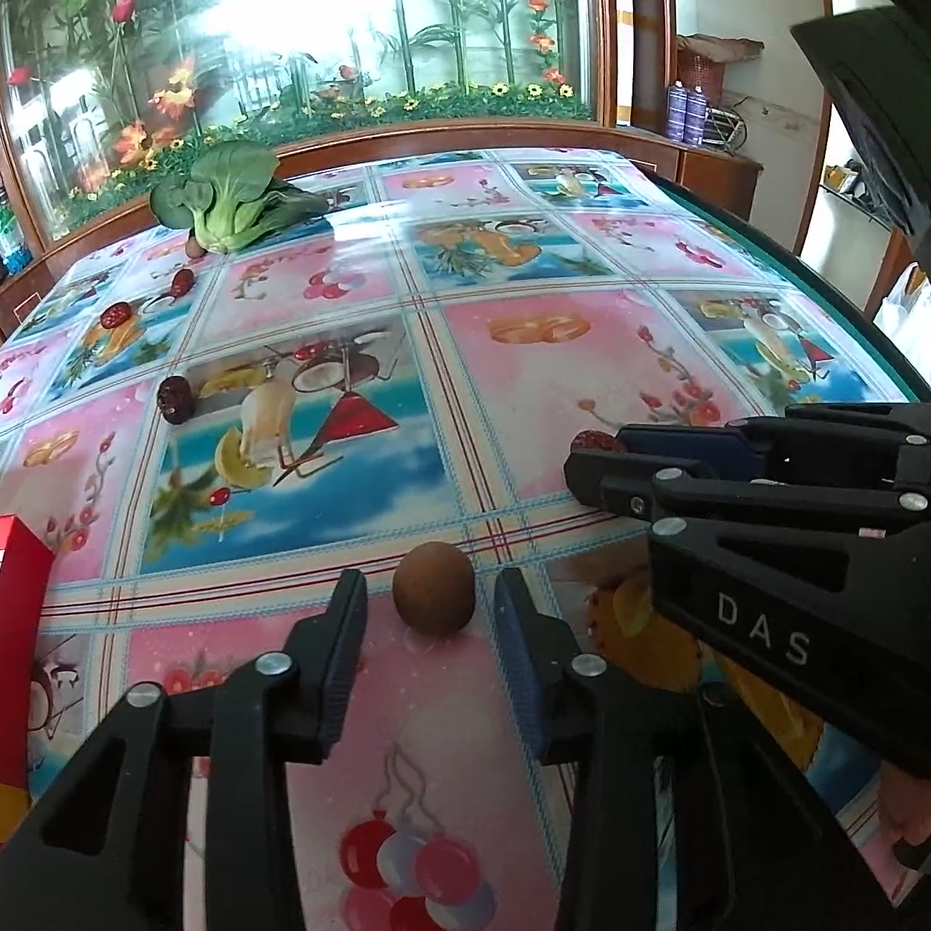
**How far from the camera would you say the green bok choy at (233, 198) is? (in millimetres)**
297

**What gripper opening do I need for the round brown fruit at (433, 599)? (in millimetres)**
22

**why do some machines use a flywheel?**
It stores rotational energy and smooths out changes in speed.

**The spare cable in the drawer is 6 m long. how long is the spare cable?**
6 m

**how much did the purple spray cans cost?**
can't tell from a photo

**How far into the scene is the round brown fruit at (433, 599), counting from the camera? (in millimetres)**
110

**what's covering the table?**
a colorful patterned tablecloth

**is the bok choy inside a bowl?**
no, it's not in a bowl

